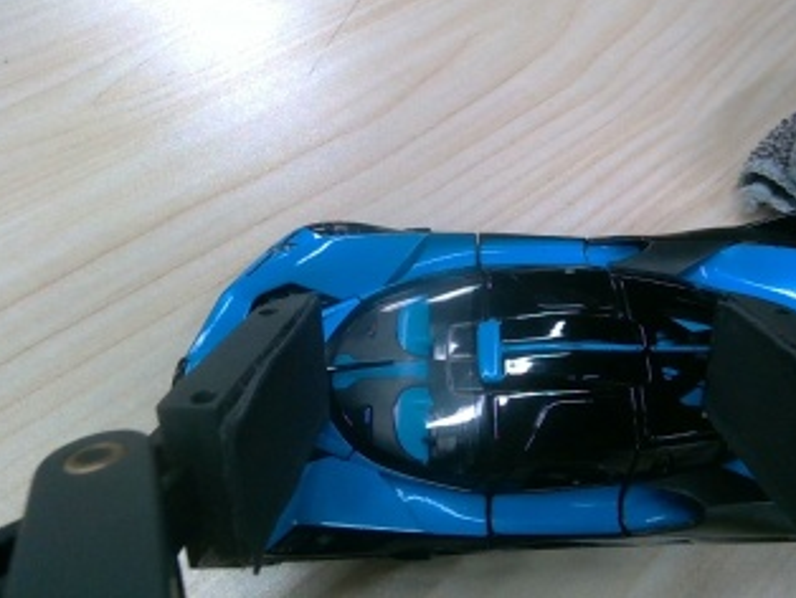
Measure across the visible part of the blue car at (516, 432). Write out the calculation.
Actual span ≈ 5.6 cm
Endpoints: (514, 237), (518, 546)
Span in the image = √((518 − 514)² + (546 − 237)²) = 309 px
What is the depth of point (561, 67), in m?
0.183
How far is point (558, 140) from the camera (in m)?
0.169
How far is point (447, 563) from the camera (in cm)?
11.5
